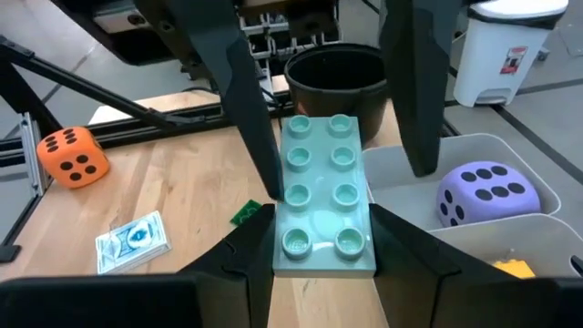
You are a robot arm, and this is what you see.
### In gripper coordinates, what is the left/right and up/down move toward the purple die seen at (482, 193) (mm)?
right 201mm / down 87mm

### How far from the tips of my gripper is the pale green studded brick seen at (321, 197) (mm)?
approximately 10mm

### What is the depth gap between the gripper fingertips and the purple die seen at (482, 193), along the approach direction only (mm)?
approximately 198mm

